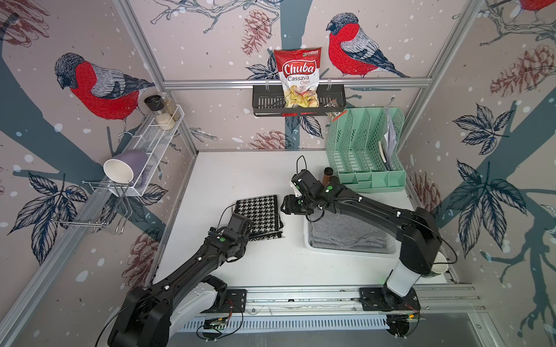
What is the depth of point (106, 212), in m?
0.684
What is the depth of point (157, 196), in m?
0.945
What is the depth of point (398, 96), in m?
1.050
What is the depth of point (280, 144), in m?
1.267
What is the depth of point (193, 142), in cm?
122.9
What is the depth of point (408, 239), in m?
0.439
